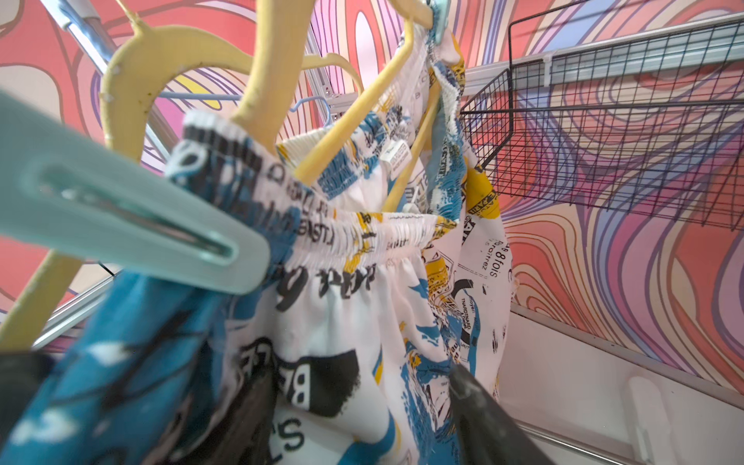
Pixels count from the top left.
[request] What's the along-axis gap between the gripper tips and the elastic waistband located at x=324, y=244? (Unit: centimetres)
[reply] Still 1.9 centimetres.
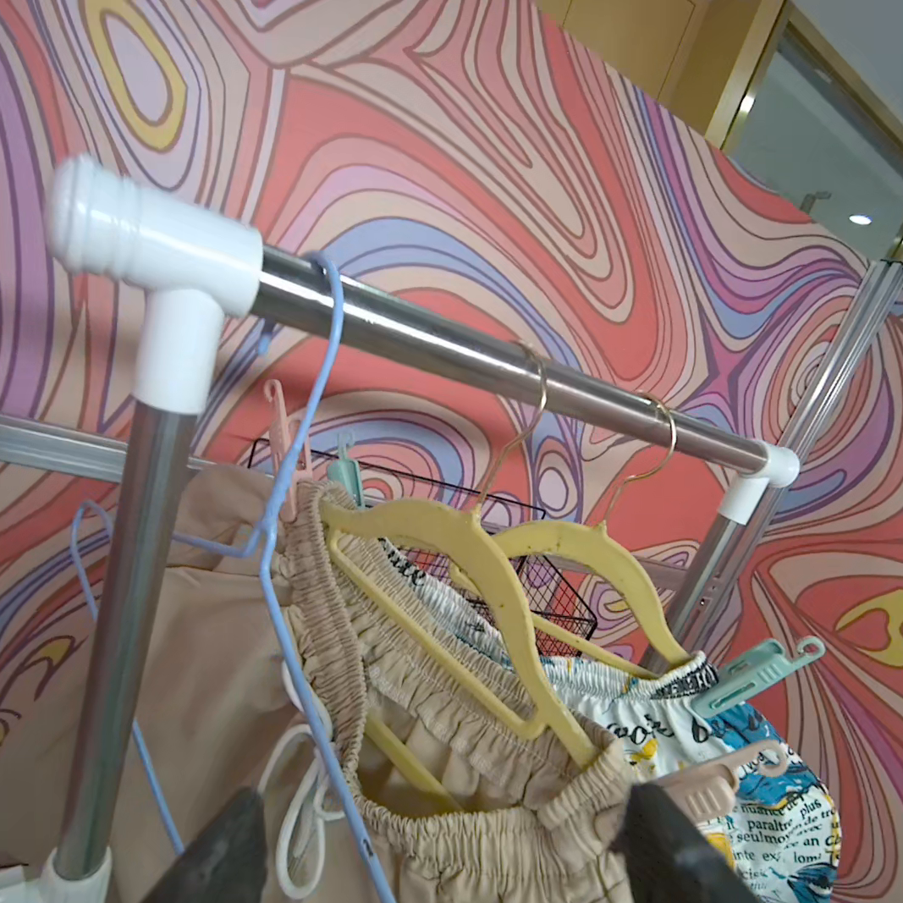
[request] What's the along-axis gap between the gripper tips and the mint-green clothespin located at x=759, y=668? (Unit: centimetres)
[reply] Still 18.3 centimetres.
